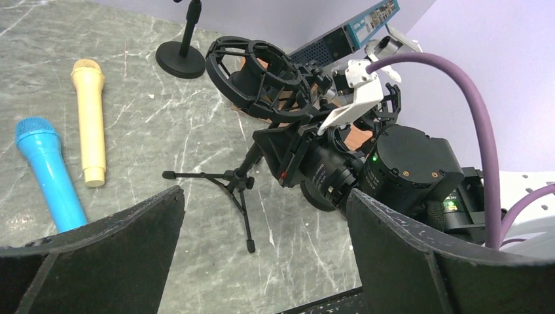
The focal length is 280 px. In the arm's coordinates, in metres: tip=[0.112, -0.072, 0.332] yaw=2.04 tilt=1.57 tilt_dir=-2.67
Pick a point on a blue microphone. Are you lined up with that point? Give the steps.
Blue microphone: at (37, 137)
Going straight down, the gripper lands at: (164, 306)
Offset right in the picture ≈ -0.222 m
Offset up in the picture ≈ 0.180 m
Picture right, in the arm's axes = (cos(yaw), sin(yaw)) = (cos(2.04), sin(2.04)) = (-0.452, 0.892)
Picture up, in the arm's axes = (-sin(yaw), cos(yaw)) = (-0.892, -0.452)
Move = offset right · picture right + offset up · picture up = -0.222 · (-0.452, 0.892) + 0.180 · (-0.892, -0.452) = (-0.060, -0.279) m
Target = tip + move = (0.112, -0.072) + (-0.060, -0.279) = (0.052, -0.351) m
Distance to move = √((-0.060)² + (-0.279)²) = 0.285 m
Lined up (within 0.02 m)? 0.285 ≥ 0.02, so no
